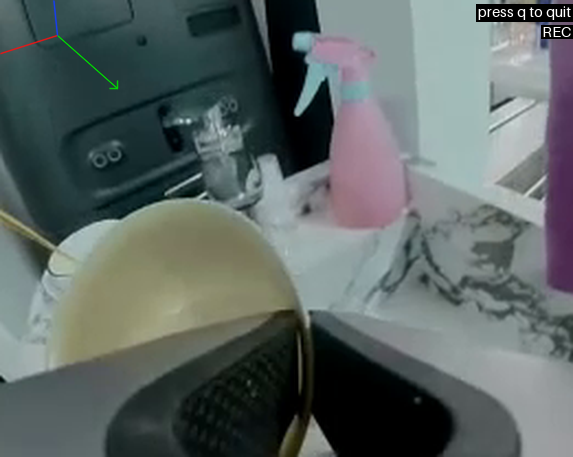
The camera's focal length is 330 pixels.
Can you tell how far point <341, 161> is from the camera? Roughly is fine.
34 cm, roughly.
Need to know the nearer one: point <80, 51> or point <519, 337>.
The closer one is point <519, 337>.
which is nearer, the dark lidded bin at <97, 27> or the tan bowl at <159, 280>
The tan bowl sits closer.
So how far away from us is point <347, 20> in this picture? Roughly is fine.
The depth is 48 cm.
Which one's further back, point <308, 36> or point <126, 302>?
Point <308, 36> is farther.
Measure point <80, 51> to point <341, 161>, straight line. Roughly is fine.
Somewhere around 42 cm.
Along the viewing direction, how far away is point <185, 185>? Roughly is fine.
Estimated at 59 cm.
